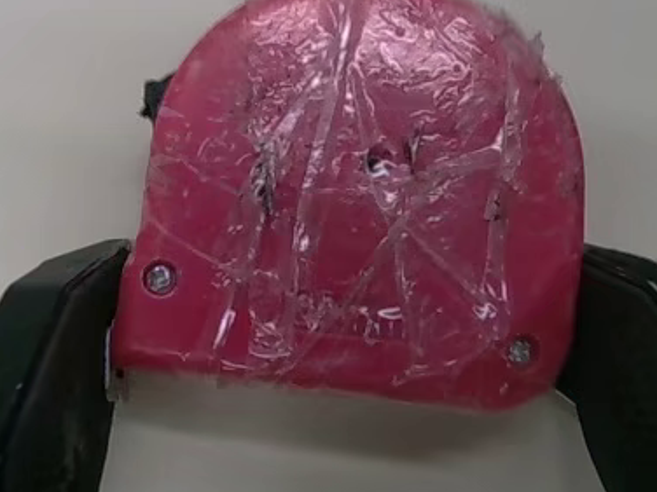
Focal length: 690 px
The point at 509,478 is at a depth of 3.7 inches.
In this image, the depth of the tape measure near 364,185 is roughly 3.3 inches.
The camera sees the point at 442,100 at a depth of 3.4 inches.
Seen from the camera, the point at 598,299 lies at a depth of 3.4 inches.
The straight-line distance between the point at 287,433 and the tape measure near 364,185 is 1.4 inches.
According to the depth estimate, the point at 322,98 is 3.4 inches from the camera.
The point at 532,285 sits 3.4 inches from the camera.
